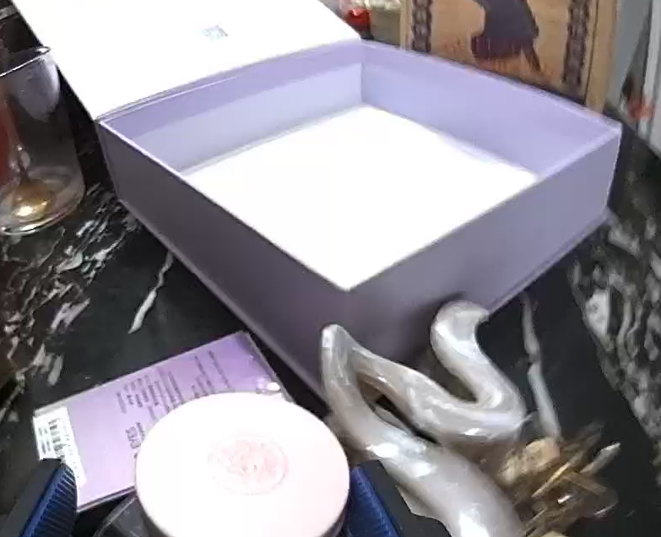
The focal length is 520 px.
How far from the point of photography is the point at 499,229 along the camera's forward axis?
19.7 cm

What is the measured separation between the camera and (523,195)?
0.201m

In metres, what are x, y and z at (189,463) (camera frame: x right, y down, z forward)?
(-0.031, 0.044, 0.108)

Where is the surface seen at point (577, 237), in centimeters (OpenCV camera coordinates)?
(13.8, -2.0, 26.6)

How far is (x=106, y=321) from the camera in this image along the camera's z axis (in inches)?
9.06

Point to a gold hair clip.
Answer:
[560,471]

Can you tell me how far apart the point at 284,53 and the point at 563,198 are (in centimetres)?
22.4

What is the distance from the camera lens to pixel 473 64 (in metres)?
0.351

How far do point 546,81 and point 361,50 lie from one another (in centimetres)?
14.7

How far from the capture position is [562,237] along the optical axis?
0.251 meters

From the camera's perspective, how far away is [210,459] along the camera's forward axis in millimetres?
110

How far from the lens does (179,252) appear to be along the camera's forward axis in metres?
0.264

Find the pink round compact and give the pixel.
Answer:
(241, 492)

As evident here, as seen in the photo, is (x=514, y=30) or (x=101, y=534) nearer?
(x=101, y=534)

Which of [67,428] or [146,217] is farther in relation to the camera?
[146,217]

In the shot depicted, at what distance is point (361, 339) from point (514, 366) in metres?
0.078

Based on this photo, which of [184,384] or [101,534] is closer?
[101,534]

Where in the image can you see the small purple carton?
(149, 414)

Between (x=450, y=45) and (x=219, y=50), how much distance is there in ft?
0.544

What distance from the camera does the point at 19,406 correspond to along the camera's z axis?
0.188 meters
